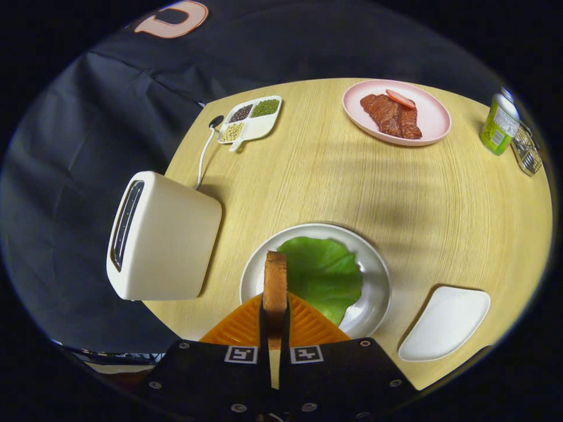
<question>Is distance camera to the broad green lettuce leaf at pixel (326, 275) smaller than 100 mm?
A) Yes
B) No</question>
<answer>B) No</answer>
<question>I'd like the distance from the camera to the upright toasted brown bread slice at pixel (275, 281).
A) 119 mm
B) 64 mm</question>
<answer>A) 119 mm</answer>
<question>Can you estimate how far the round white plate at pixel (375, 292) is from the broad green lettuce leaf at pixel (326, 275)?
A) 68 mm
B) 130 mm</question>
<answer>A) 68 mm</answer>
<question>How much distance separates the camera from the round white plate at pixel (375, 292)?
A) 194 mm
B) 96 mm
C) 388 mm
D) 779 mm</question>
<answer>A) 194 mm</answer>
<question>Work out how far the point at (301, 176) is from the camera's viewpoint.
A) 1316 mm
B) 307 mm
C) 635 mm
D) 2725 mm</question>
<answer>B) 307 mm</answer>
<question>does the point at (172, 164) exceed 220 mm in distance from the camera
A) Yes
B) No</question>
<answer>A) Yes</answer>
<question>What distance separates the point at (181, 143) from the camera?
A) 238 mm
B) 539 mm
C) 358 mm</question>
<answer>B) 539 mm</answer>
